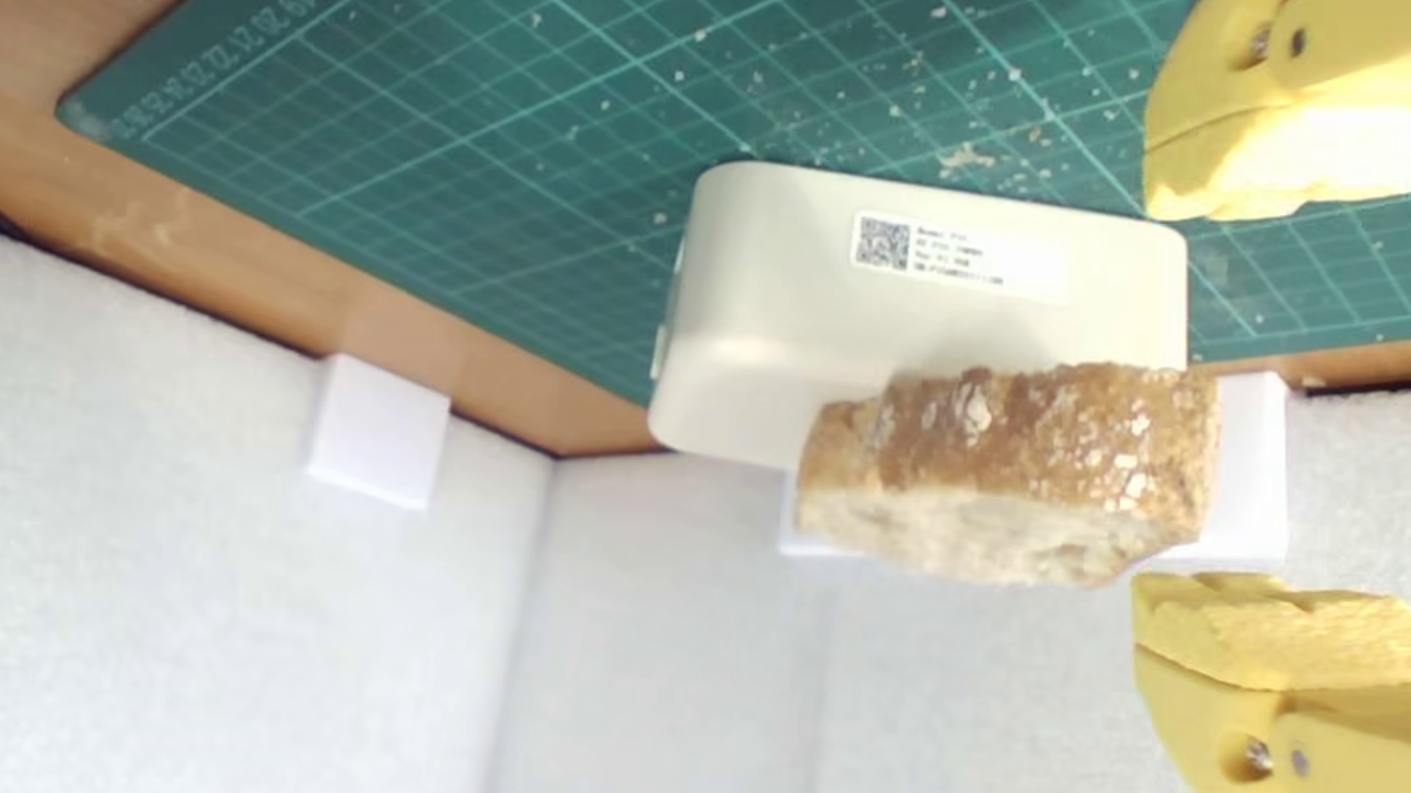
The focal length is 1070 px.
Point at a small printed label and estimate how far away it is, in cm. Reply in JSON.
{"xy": [951, 256], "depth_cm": 30.8}
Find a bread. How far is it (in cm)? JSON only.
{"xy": [996, 477], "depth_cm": 24.8}
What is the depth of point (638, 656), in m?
0.593
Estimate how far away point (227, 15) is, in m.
0.301
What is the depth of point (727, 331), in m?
0.308
